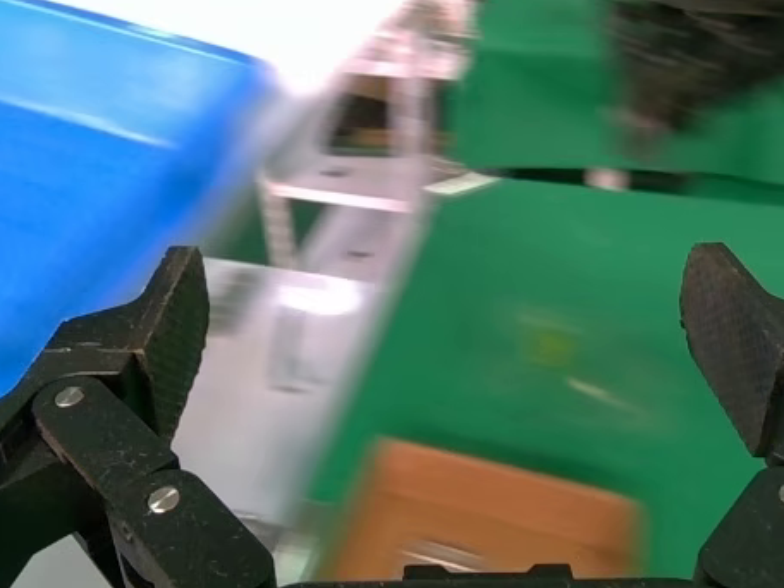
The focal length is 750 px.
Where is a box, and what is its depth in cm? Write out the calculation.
Position in the image: (456, 511)
Opposite edges: (351, 509), (640, 509)
Size in pixels = 640 - 351 = 289 px
Actual size ≈ 20.4 cm
Distance = focal length * actual size / size in pixels = 750 * 20.4 / 289 = 52.9 cm
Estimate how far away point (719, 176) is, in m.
1.310
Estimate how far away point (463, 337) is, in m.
0.698
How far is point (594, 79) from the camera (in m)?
1.289
